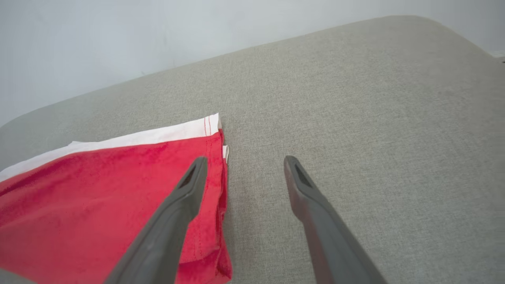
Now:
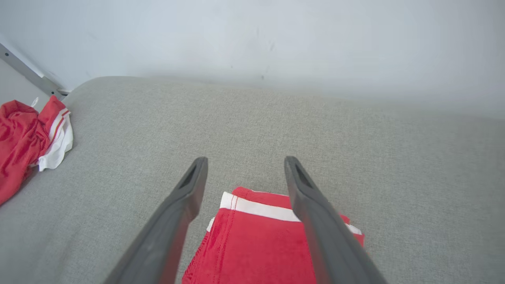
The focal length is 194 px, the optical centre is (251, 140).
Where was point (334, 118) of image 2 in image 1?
[213, 63]
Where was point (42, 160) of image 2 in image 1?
out of view
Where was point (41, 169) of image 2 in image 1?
out of view
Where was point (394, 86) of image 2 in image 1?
[278, 38]
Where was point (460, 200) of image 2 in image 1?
[317, 72]
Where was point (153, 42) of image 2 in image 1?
[63, 74]
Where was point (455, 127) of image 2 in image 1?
[313, 35]
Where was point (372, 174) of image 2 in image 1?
[241, 82]
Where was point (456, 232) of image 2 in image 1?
[315, 92]
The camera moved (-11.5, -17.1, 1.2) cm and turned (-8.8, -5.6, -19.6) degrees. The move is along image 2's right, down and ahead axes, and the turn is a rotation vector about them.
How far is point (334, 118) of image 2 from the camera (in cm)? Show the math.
Same point in image 1: (213, 63)
Lens distortion: small
Without the rotation = (213, 63) rotated by (8.8, 5.6, 19.6) degrees = (265, 21)
Shift in y = 21 − 118 = -97 px
Pixels from centre = 21 − 140 = -119 px
Depth = (focal length × move down − pixels from centre × move ahead) / shift = (194 × (-17.1) − (-119) × 1.2) / (-97) = (-3317.4 − (-142.8)) / (-97) = -3174.6 / (-97) = 32.7 cm
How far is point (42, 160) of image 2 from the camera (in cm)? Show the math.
Same point in image 1: out of view, so can't triangulate
Estimated depth ≈ 32.0 cm
